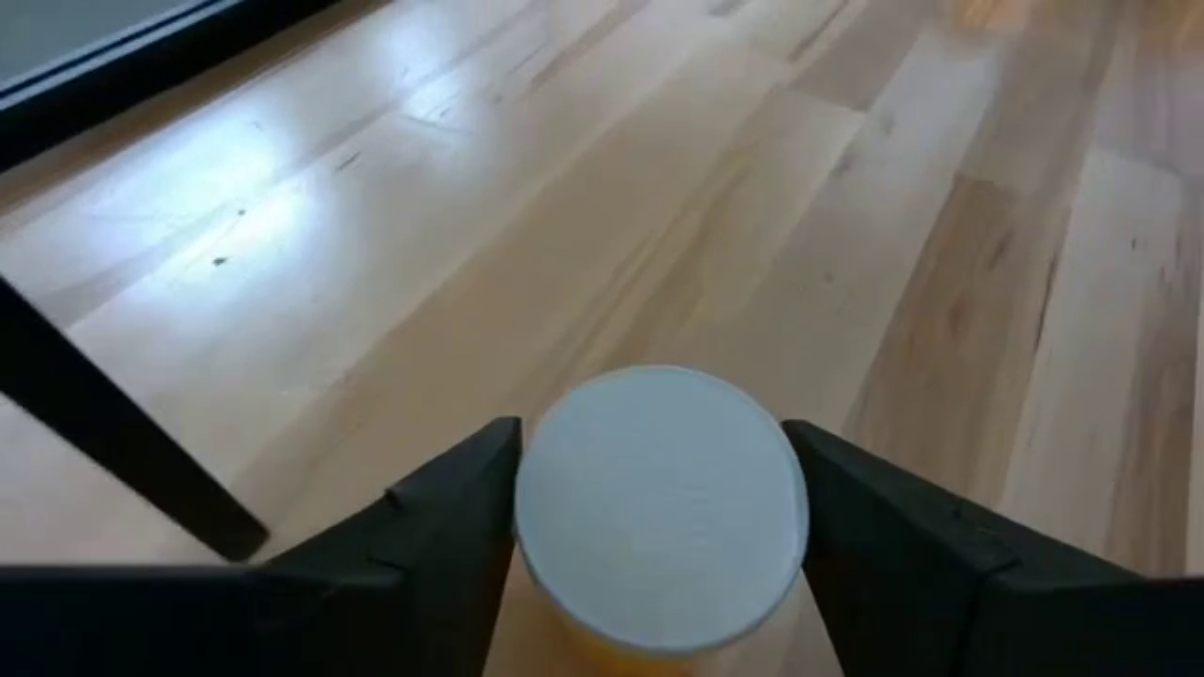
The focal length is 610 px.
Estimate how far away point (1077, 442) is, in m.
0.188
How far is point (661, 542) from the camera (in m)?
0.089
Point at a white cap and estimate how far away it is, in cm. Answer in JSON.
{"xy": [663, 497], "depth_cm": 9.2}
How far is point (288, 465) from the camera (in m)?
0.182
